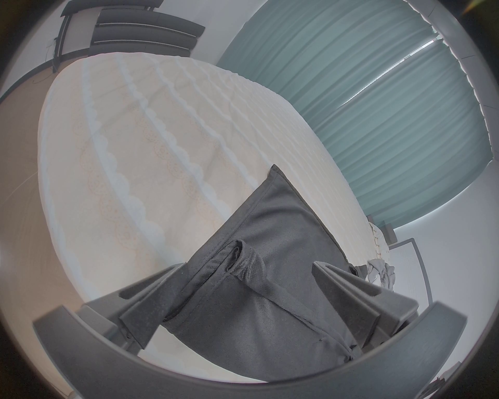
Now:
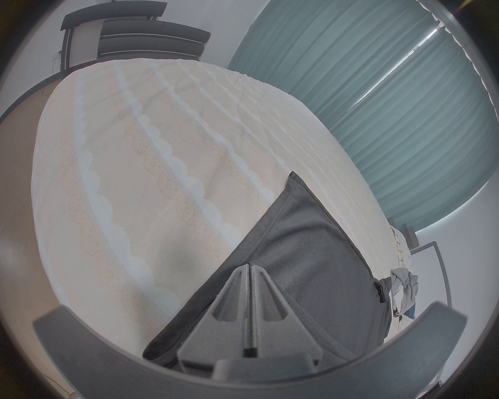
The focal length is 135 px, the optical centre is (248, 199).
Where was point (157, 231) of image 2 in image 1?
[168, 202]
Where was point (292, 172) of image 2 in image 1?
[274, 165]
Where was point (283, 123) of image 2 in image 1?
[269, 122]
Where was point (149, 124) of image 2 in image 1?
[155, 117]
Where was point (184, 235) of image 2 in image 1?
[188, 206]
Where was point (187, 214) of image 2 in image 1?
[190, 191]
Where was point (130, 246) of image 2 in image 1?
[146, 213]
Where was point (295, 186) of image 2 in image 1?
[275, 176]
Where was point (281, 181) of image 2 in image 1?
[264, 171]
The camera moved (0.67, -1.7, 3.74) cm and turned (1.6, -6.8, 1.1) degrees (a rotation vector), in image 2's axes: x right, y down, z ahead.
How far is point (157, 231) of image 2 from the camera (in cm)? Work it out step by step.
In image 1: (168, 202)
Lens distortion: too large to triangulate
Depth by eye ≈ 9.1 cm
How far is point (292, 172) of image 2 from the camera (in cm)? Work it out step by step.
In image 1: (274, 165)
Lens distortion: small
Without the rotation = (274, 165) rotated by (-1.6, 6.8, -1.1) degrees = (290, 167)
Shift in y = 167 − 172 = -5 px, too small to triangulate
Depth by eye ≈ 22.7 cm
